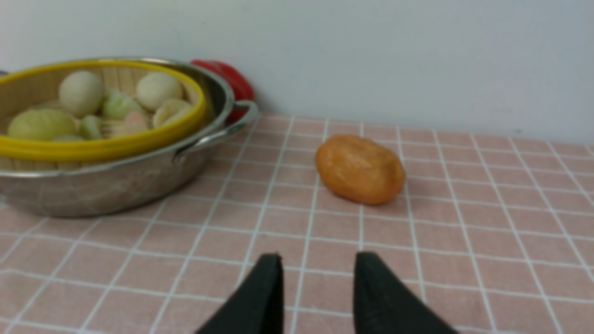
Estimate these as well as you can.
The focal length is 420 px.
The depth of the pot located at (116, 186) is 36 centimeters.
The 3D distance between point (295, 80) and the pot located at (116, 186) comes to 30 centimeters.
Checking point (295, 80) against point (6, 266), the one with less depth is point (6, 266).
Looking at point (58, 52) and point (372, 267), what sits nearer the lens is point (372, 267).
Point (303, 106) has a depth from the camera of 61 centimeters.
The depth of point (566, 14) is 49 centimeters.
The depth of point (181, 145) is 37 centimeters.
